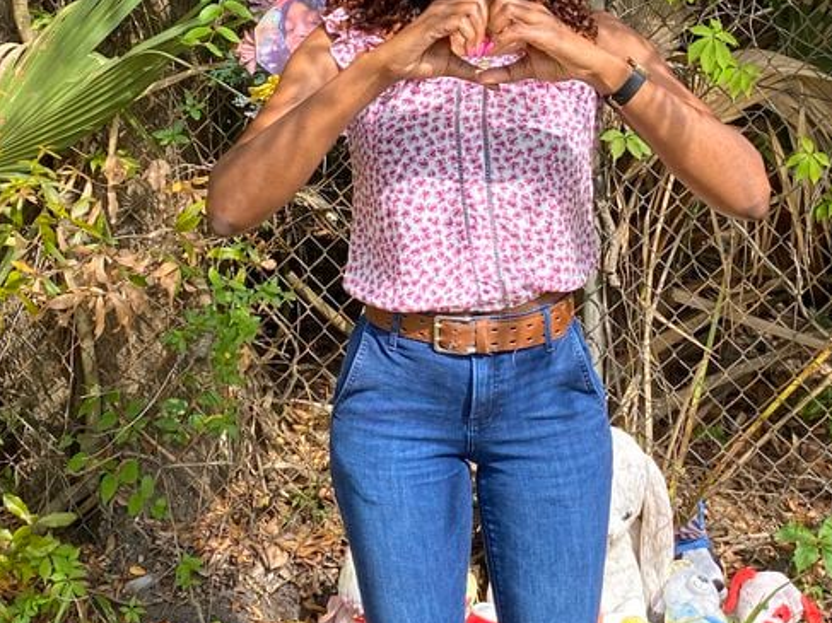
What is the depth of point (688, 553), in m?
3.207
